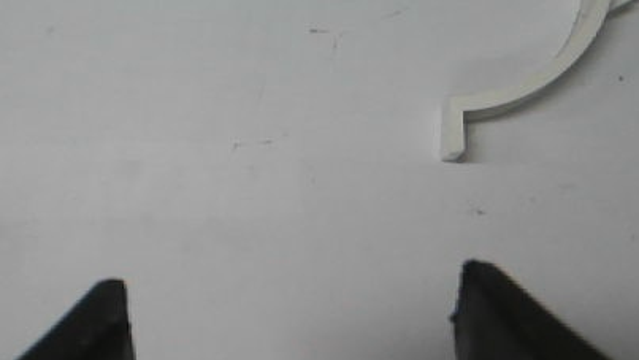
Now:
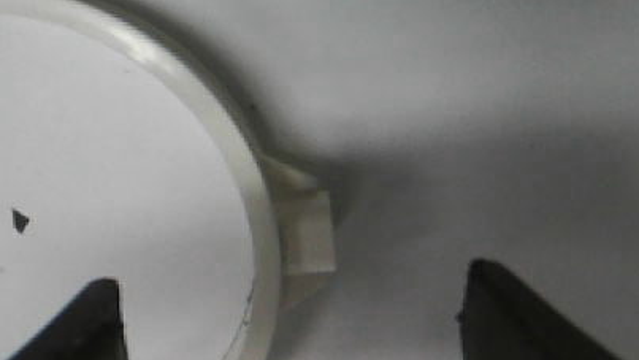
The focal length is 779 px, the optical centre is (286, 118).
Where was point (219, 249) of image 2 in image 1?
out of view
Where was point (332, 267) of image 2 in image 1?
out of view
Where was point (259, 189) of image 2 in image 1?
out of view
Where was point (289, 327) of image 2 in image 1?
[598, 44]
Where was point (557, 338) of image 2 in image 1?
on the gripper
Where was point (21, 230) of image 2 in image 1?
out of view
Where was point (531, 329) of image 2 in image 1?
on the gripper
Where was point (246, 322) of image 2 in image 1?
[582, 17]
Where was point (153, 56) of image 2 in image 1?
out of view
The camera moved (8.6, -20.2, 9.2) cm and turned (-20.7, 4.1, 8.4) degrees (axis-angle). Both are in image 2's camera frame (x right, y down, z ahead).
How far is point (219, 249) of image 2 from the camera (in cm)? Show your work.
In image 1: out of view, so can't triangulate
Estimated depth ≈ 18.6 cm
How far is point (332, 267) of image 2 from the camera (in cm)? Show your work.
In image 1: out of view, so can't triangulate
Estimated depth ≈ 17.1 cm
